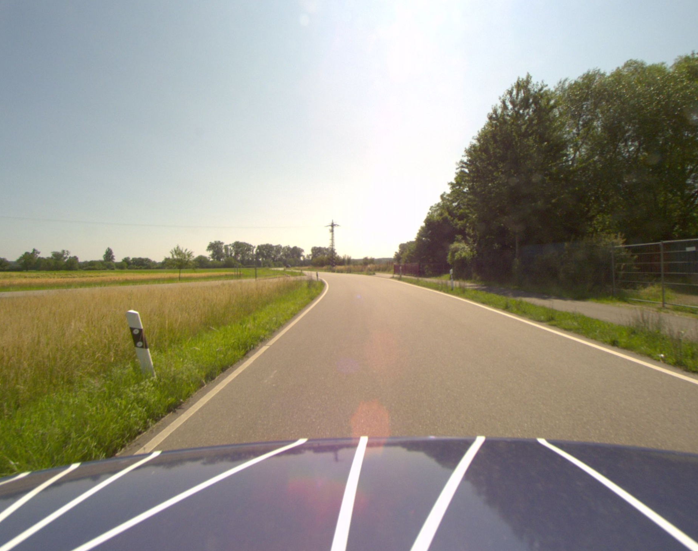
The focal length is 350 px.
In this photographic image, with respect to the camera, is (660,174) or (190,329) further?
(660,174)

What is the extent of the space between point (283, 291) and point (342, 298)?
184 inches

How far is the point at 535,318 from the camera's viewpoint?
898cm

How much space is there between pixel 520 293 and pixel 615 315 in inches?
255

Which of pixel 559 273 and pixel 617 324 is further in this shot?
pixel 559 273

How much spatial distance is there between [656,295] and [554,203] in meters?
8.05

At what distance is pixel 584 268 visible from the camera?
15.4 meters

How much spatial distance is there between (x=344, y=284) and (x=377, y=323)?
17.6 m

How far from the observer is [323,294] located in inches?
754

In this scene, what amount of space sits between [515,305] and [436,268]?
23.6 metres

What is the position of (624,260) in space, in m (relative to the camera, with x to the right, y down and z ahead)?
(12.33, -0.66, 14.80)

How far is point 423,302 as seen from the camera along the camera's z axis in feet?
44.4

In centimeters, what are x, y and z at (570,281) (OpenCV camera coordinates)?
(980, 27, 1478)

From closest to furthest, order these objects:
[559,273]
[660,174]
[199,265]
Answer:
[559,273], [660,174], [199,265]

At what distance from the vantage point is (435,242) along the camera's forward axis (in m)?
34.2

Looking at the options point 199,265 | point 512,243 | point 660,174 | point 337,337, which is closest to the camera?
point 337,337

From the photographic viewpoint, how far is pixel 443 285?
1810cm

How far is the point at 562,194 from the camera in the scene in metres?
18.9

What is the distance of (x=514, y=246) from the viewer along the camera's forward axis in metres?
27.3

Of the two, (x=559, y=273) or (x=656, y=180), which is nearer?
(x=559, y=273)

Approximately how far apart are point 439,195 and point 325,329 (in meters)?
35.3

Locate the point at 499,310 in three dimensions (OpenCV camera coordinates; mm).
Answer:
(4727, 1113, 10616)

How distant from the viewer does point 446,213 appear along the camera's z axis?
34.3m
